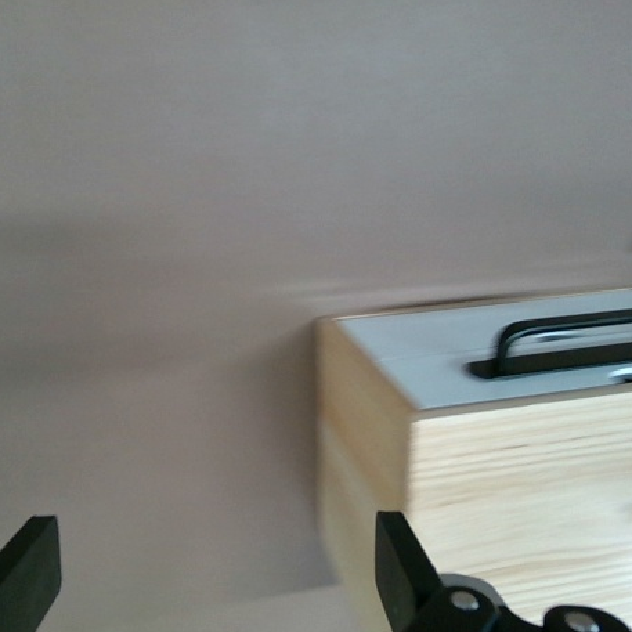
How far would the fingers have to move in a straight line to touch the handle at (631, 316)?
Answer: around 14.0 inches
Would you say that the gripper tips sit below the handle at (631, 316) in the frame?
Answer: yes
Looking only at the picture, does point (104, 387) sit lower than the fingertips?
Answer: no
